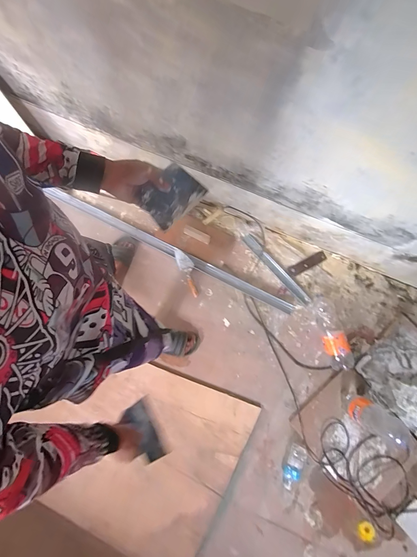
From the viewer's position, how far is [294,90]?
0.602 m

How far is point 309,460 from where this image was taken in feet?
4.300

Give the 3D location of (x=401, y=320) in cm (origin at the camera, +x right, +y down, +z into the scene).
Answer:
(92.5, 19.1, 141.8)

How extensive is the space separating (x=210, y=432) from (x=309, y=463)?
0.445 meters

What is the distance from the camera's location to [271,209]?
3.940 feet

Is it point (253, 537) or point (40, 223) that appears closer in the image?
point (40, 223)

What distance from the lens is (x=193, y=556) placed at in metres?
1.226

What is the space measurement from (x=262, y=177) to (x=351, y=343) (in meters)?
0.918

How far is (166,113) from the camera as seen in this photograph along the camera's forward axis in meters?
0.844

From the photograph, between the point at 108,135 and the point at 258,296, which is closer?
the point at 108,135

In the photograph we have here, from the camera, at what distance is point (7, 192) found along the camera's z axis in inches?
9.56

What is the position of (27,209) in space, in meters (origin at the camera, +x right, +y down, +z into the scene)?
(-0.183, -0.071, 0.269)

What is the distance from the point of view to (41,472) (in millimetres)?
372

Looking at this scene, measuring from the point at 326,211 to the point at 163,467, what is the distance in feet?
4.299

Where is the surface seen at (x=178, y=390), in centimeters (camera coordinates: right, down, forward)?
(-14.5, 50.8, 132.7)

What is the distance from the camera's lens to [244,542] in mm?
1263

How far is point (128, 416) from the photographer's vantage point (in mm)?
680

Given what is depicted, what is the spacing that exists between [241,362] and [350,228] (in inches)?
29.83

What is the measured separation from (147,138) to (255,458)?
1.424m

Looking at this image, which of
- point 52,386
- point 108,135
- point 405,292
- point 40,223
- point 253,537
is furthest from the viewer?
point 405,292

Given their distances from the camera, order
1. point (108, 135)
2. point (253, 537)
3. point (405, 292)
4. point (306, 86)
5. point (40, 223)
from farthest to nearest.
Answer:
point (405, 292)
point (253, 537)
point (108, 135)
point (306, 86)
point (40, 223)

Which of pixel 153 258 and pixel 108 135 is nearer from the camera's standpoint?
pixel 108 135

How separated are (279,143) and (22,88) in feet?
3.391
